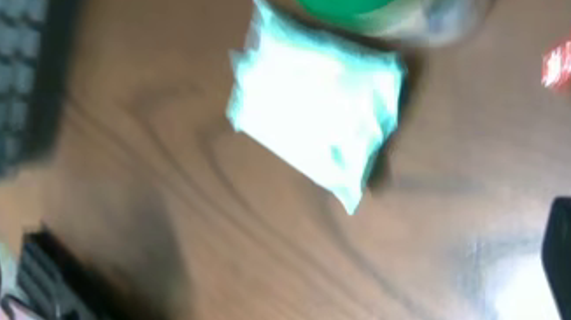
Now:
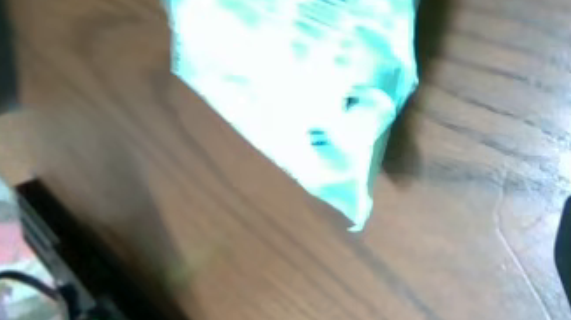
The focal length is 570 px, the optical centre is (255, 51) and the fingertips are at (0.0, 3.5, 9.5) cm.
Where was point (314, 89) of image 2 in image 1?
[337, 117]
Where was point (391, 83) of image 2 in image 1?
[382, 121]
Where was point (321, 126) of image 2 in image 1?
[337, 144]
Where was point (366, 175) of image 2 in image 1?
[359, 183]
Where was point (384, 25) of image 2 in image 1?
[382, 80]
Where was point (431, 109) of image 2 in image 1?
[402, 147]
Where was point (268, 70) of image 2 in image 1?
[307, 102]
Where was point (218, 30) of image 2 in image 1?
[275, 78]
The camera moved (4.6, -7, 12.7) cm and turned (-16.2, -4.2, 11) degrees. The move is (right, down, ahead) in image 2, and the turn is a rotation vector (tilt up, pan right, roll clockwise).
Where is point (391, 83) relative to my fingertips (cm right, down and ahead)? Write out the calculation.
Match in image 1: (382, 121)
Lens distortion: small
Corrected for the turn = (382, 121) rotated by (16.2, 4.2, -11) degrees = (424, -71)
Parallax in y = -71 - 83 = -154 px
Pixels from centre = -71 - 51 = -122 px
Depth = (focal length * move down - pixels from centre * move ahead) / parallax = (570 * (-7) - (-122) * 12.7) / (-154) = (-3990 - (-1549.4)) / (-154) = -2440.6 / (-154) = 15.8 cm
Right of the camera = (x - centre x) * depth / focal length = (391 - 255) * 15.8 / 570 = 3.8 cm
Down from the camera = (y - centre y) * depth / focal length = (83 - 51) * 15.8 / 570 = 0.9 cm
From the fingertips = (right, down, depth) - fingertips = (3.8, 0.9, 15.8) - (0.0, 3.5, 9.5) = (3.8, -2.6, 6.3) cm
Between the fingers? no
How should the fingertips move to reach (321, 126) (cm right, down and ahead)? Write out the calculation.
Match in image 1: (337, 144)
Lens distortion: small
Corrected for the turn = (337, 144) rotated by (16.2, 4.2, -11) degrees = (381, -39)
Parallax in y = -39 - 126 = -165 px
Pixels from centre = -39 - 51 = -90 px
Depth = (focal length * move down - pixels from centre * move ahead) / parallax = (570 * (-7) - (-90) * 12.7) / (-165) = (-3990 - (-1143)) / (-165) = -2847 / (-165) = 17.3 cm
Right of the camera = (x - centre x) * depth / focal length = (321 - 255) * 17.3 / 570 = 2.0 cm
Down from the camera = (y - centre y) * depth / focal length = (126 - 51) * 17.3 / 570 = 2.3 cm
From the fingertips = (right, down, depth) - fingertips = (2.0, 2.3, 17.3) - (0.0, 3.5, 9.5) = (2.0, -1.2, 7.8) cm
Between the fingers? no
